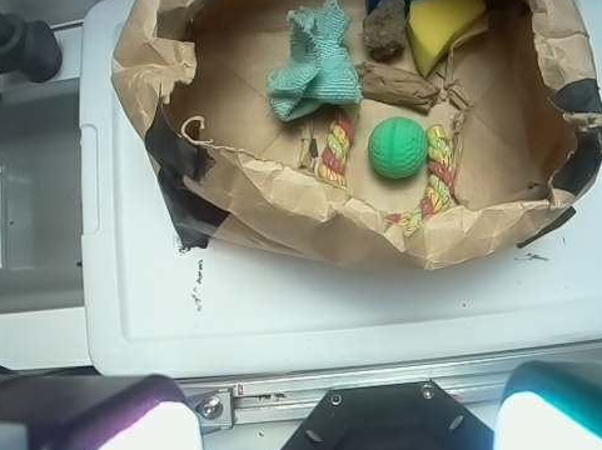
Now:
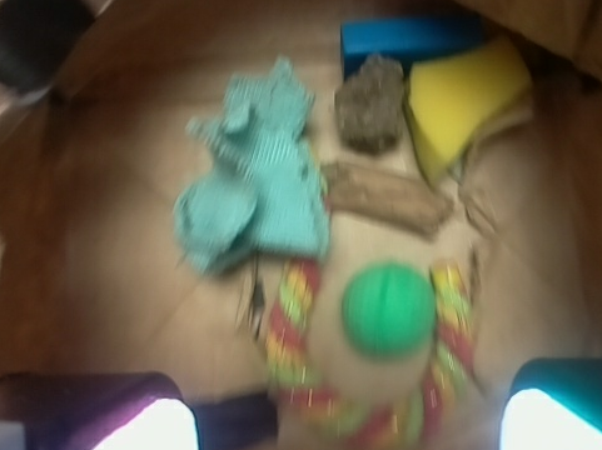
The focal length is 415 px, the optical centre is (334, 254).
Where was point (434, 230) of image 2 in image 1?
[428, 108]
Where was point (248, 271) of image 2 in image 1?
[307, 130]
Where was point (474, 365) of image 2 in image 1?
[456, 192]
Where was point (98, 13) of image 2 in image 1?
out of view
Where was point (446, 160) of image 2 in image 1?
[433, 56]
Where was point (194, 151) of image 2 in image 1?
[271, 60]
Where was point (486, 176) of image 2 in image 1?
[461, 74]
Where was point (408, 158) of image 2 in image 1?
[410, 63]
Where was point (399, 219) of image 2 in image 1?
[404, 98]
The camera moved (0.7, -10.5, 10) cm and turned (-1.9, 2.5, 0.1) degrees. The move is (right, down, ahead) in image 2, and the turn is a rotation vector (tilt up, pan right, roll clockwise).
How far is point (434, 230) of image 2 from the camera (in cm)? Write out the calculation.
Match in image 1: (428, 108)
Lens distortion: small
Without the rotation = (428, 108) rotated by (1.9, -2.5, -0.1) degrees = (410, 94)
Disparity in y = 94 - 230 = -136 px
Pixels from centre = 94 - 254 = -160 px
Depth = (focal length × move down - pixels from centre × move ahead) / disparity = (415 × (-10.5) - (-160) × 10) / (-136) = (-4357.5 - (-1600)) / (-136) = -2757.5 / (-136) = 20.3 cm
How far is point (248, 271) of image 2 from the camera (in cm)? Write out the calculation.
Match in image 1: (307, 130)
Lens distortion: small
Without the rotation = (307, 130) rotated by (1.9, -2.5, -0.1) degrees = (288, 114)
Disparity in y = 114 - 271 = -157 px
Pixels from centre = 114 - 254 = -140 px
Depth = (focal length × move down - pixels from centre × move ahead) / disparity = (415 × (-10.5) - (-140) × 10) / (-157) = (-4357.5 - (-1400)) / (-157) = -2957.5 / (-157) = 18.8 cm
